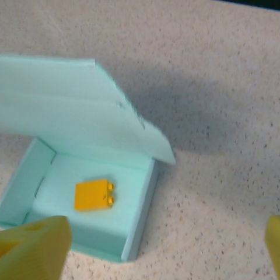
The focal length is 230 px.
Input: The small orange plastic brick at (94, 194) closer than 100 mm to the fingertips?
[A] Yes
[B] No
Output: [B]
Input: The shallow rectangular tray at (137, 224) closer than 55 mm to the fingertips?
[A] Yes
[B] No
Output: [B]
